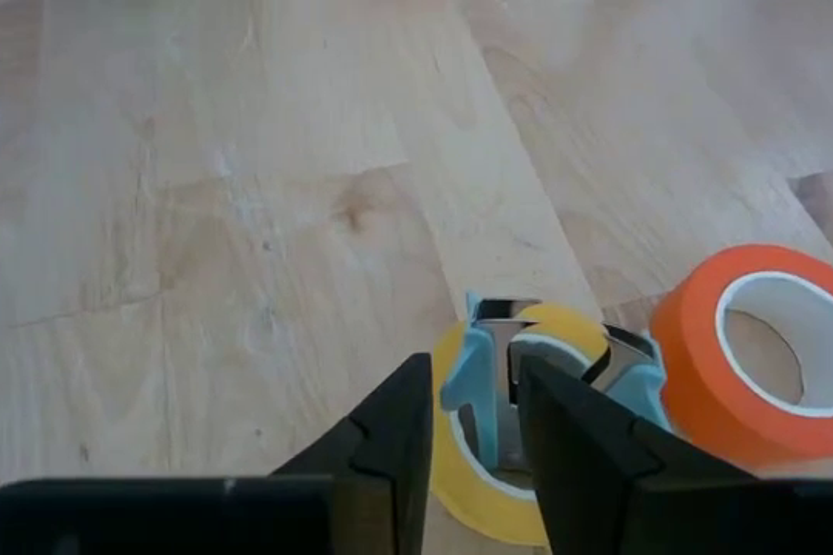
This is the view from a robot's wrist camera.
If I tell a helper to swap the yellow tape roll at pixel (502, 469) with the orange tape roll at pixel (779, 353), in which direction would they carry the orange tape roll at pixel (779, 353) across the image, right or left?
Left.
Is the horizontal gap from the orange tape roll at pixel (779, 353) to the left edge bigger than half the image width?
Yes.
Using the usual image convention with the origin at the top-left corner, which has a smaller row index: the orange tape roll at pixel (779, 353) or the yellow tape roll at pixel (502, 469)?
The orange tape roll.
